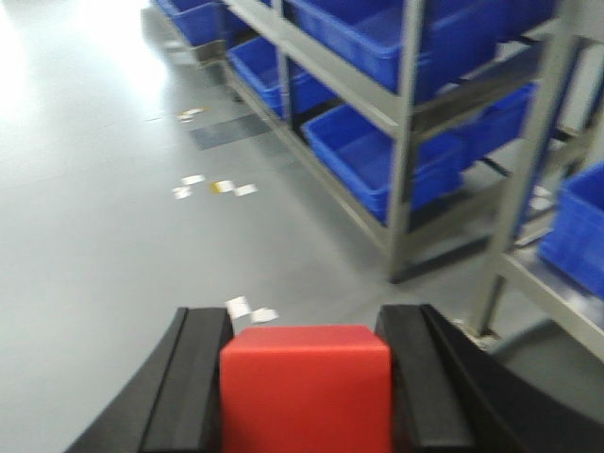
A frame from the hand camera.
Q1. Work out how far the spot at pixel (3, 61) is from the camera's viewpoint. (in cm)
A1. The spot at pixel (3, 61) sits about 265.1 centimeters away.

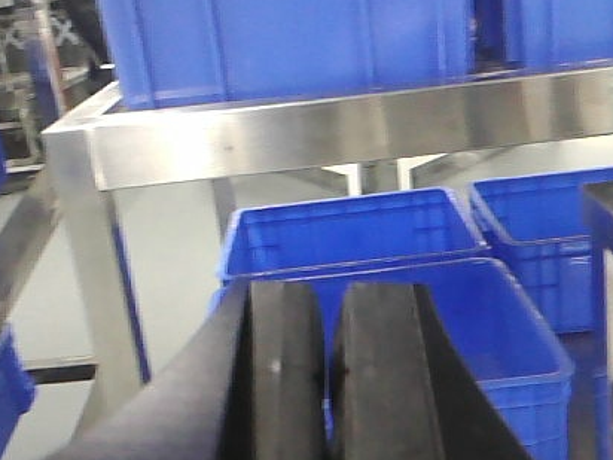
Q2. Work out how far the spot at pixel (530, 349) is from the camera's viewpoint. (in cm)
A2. The spot at pixel (530, 349) sits about 93.5 centimeters away.

